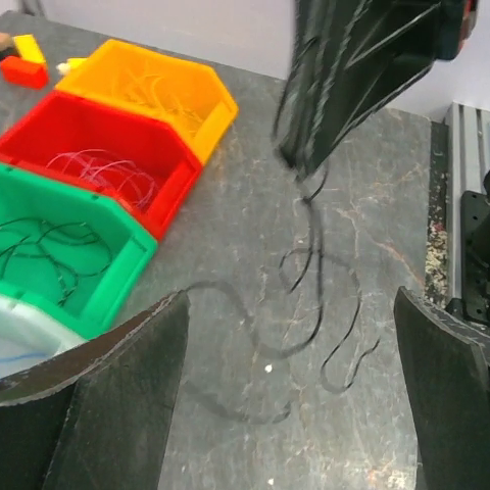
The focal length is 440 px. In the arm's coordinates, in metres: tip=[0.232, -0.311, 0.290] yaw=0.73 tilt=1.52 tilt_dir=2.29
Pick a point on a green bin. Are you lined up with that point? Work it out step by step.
Green bin: at (113, 271)
Going straight down, the gripper lands at: (258, 466)
Offset right in the picture ≈ -0.144 m
Offset up in the picture ≈ 0.153 m
Picture right, in the arm's axes = (cos(yaw), sin(yaw)) = (cos(0.73), sin(0.73)) = (0.745, 0.667)
Picture up, in the arm's axes = (-sin(yaw), cos(yaw)) = (-0.667, 0.745)
Move = offset right × picture right + offset up × picture up = -0.144 × (0.745, 0.667) + 0.153 × (-0.667, 0.745) = (-0.209, 0.018) m
Target = tip + move = (0.232, -0.311) + (-0.209, 0.018) = (0.023, -0.293) m
Distance to move = √((-0.209)² + 0.018²) = 0.210 m
Lined up (within 0.02 m)? 0.210 ≥ 0.02, so no
